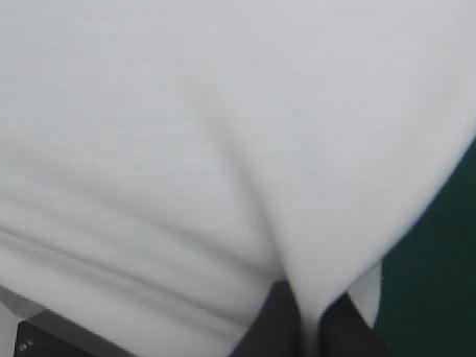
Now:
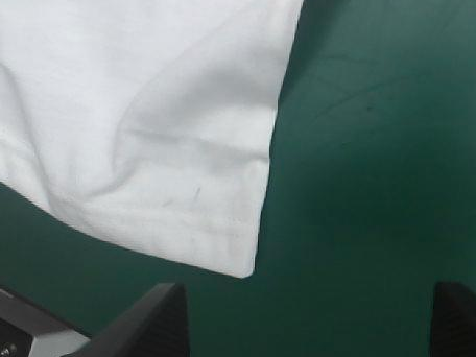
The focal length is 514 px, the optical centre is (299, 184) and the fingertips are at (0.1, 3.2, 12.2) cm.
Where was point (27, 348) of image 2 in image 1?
out of view
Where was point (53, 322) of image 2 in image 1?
[126, 351]
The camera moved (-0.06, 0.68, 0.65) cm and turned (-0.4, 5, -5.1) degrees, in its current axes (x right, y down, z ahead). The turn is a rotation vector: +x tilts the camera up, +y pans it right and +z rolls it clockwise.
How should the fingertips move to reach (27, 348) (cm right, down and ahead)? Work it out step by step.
Match in image 1: out of view, so can't triangulate
Estimated depth: about 24.6 cm
Right of the camera: about -12.8 cm
Down from the camera: about 7.7 cm
From the fingertips = (right, down, depth) - fingertips = (-12.8, 7.7, 24.6) - (0.1, 3.2, 12.2) = (-12.9, 4.5, 12.4) cm
Between the fingers? no
